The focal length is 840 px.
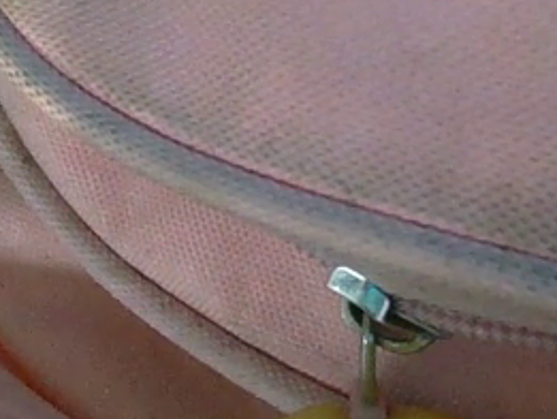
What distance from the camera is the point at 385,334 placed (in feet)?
0.28

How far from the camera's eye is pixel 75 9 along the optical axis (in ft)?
0.29

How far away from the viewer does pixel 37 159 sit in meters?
0.10

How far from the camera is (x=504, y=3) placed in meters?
0.07

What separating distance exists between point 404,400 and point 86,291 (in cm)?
4.9

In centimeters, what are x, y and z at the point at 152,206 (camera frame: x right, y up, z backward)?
(-1.4, 0.0, -9.8)

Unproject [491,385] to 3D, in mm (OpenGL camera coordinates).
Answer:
(22, -18, -86)

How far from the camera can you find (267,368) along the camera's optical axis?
0.326 feet

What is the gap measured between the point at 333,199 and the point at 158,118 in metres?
0.02

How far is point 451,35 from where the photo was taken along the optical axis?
0.08 metres

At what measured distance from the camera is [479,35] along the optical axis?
0.07m

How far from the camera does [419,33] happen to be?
7.7 cm

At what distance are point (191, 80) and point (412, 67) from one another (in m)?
0.02

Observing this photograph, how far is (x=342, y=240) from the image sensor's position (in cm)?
7.6

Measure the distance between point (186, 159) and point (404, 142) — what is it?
22mm

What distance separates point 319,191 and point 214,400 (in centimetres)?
4.5

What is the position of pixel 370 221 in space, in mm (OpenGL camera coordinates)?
(8, -1, -76)
